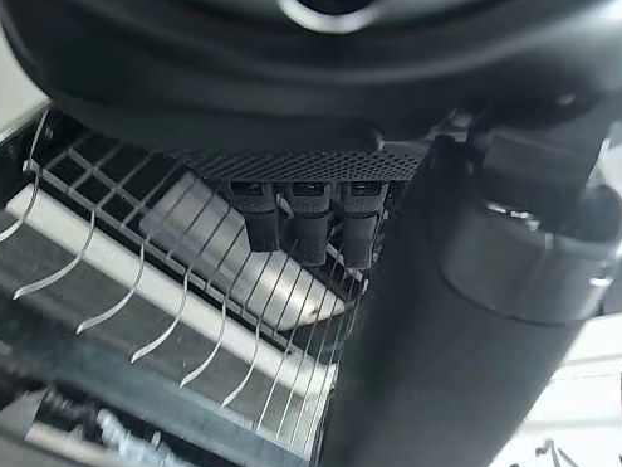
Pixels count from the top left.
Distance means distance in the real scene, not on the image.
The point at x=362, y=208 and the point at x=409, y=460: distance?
8.7 centimeters
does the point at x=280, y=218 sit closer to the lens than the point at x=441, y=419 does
no
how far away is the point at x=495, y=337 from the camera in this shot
5.8 centimeters
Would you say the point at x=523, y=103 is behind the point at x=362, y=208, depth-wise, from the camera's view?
no
